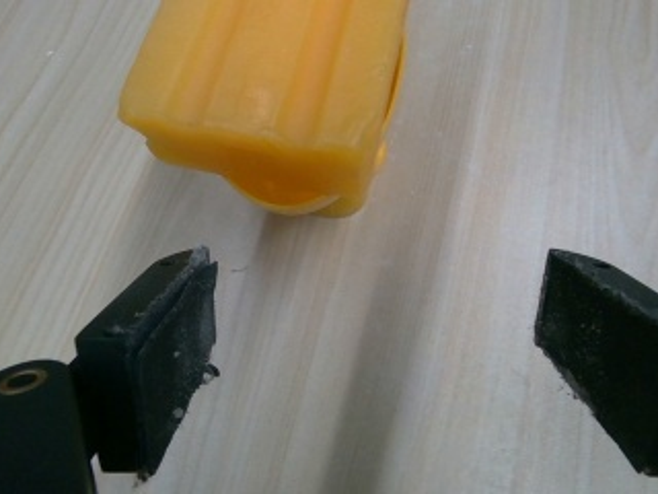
the orange block located at (276, 97) distance to camera - 0.116m
camera-to-point (266, 468) distance - 0.167m
estimated 3D distance, point (362, 276) to the orange block located at (276, 97) - 0.094m
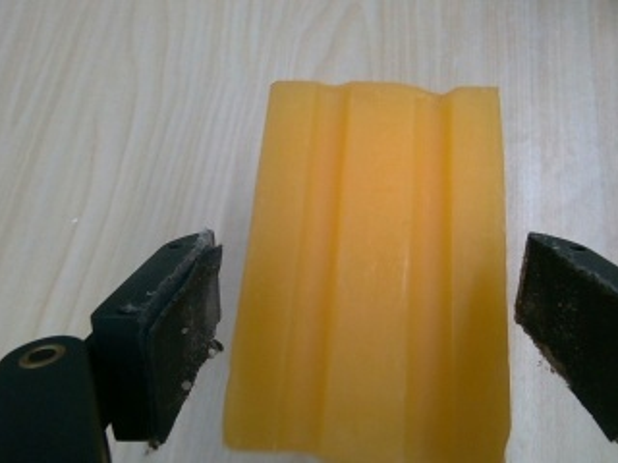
the orange block located at (377, 269) distance to camera - 0.110m
camera-to-point (51, 218) distance - 0.226m
estimated 3D distance, the orange block located at (377, 269) to point (375, 265) - 0.001m
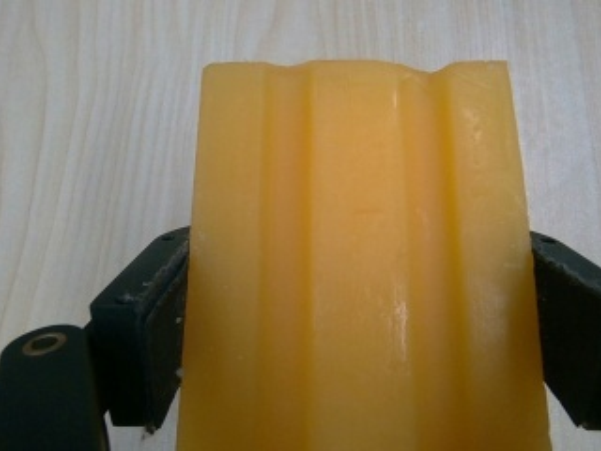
the block located at (359, 262) distance to camera - 0.076m
camera-to-point (81, 119) distance - 0.193m
estimated 3D distance, point (81, 119) to the block located at (359, 262) - 0.172m
